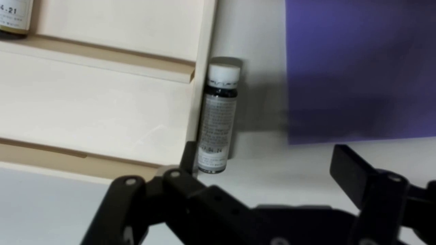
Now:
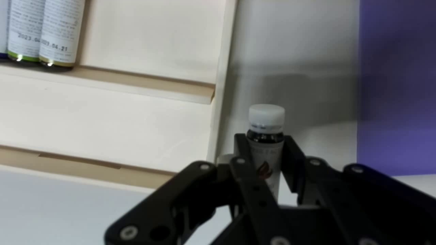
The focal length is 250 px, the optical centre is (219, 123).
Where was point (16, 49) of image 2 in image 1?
out of view
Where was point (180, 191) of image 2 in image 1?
on the gripper
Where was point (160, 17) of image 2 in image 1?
out of view
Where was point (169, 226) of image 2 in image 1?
on the gripper
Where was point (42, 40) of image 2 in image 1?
out of view
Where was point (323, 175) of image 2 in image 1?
on the gripper
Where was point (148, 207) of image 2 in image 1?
on the gripper
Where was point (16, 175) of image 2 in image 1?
out of view
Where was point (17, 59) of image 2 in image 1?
out of view
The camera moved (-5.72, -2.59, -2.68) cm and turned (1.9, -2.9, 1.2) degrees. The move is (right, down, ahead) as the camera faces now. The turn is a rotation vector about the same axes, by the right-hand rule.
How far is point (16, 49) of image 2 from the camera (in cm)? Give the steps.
In image 1: out of view, so can't triangulate
Depth ≈ 18.8 cm
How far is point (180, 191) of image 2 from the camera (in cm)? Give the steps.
In image 1: it moves with the camera, so can't triangulate
Depth ≈ 10.2 cm
